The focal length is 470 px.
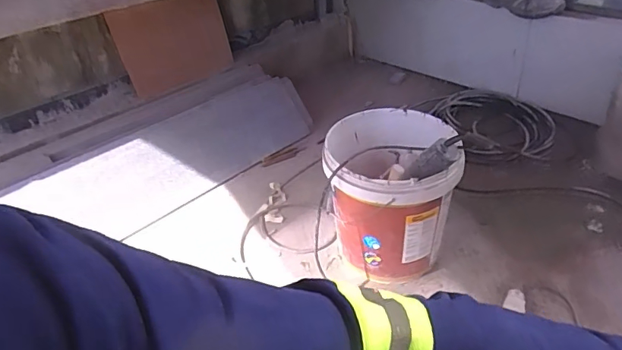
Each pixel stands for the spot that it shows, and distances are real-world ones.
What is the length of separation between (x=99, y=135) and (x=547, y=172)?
1360 mm

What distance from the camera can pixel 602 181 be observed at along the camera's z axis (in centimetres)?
135.8

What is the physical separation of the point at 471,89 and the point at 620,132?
575 mm

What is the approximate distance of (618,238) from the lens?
1.181m

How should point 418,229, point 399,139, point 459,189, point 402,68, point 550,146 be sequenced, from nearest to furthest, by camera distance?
point 418,229
point 399,139
point 459,189
point 550,146
point 402,68

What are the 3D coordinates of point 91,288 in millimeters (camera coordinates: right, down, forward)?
(-87, 45, 193)

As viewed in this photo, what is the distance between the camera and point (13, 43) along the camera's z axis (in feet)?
4.387

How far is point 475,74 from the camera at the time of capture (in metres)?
1.833

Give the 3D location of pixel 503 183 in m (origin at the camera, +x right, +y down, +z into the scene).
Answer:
(0.576, 0.023, 1.400)

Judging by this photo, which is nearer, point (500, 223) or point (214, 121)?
point (500, 223)

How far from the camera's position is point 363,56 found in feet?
7.032

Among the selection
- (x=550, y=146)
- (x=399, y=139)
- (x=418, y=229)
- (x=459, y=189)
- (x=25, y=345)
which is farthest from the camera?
(x=550, y=146)

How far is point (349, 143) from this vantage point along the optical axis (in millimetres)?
1137

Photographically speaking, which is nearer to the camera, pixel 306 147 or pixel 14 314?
pixel 14 314

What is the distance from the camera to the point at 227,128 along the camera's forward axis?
1519 millimetres

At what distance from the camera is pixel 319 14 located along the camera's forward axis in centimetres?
212.1

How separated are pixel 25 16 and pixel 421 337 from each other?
3.220 feet

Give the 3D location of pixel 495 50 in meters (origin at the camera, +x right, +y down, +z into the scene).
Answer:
(0.690, -0.466, 1.723)

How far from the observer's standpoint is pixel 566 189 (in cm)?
134.5

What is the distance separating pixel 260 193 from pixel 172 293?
1214mm

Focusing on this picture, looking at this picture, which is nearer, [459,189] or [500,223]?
[500,223]

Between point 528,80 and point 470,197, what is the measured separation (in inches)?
25.79

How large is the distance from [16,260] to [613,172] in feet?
5.110
